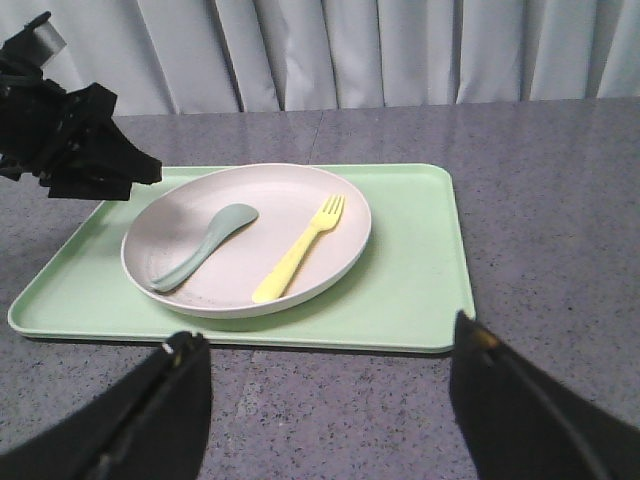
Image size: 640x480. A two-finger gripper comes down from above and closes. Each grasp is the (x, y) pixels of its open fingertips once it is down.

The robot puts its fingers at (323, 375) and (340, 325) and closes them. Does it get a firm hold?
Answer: Yes

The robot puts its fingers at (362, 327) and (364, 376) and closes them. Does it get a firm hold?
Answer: Yes

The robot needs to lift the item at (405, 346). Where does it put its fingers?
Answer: [[321, 362], [326, 334]]

